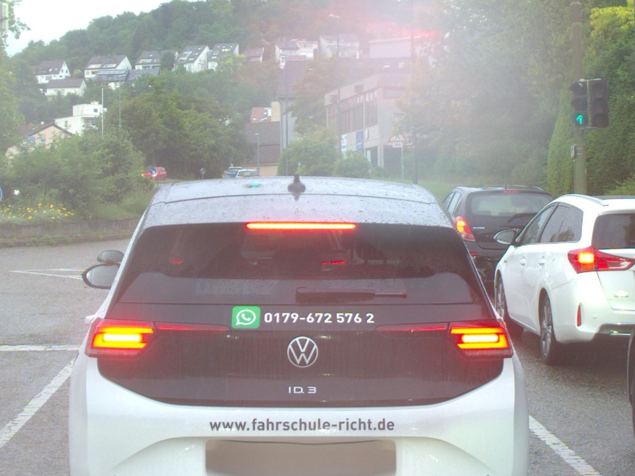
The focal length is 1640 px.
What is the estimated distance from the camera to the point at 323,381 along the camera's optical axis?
19.0 feet

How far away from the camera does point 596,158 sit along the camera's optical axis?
29320 mm

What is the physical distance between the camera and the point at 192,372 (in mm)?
5725

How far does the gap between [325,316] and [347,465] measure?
1.72 feet

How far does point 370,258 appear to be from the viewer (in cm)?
582

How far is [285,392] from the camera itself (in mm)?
5773

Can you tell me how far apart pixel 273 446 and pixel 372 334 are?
528 millimetres

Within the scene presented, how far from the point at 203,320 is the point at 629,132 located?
90.2ft

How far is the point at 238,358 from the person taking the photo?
230 inches

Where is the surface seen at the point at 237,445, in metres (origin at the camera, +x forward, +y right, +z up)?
(5.72, -0.28, -0.72)

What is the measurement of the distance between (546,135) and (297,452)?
117ft

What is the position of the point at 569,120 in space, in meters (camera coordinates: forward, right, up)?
(42.23, 6.48, 3.02)

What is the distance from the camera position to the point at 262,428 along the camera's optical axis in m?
5.73

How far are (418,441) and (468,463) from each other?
0.20m

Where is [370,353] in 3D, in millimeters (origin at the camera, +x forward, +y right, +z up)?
(5770, 186, -402)

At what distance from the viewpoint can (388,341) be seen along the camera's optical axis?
19.4 ft

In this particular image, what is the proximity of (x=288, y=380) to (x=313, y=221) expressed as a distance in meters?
0.57

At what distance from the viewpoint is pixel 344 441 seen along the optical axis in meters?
5.73
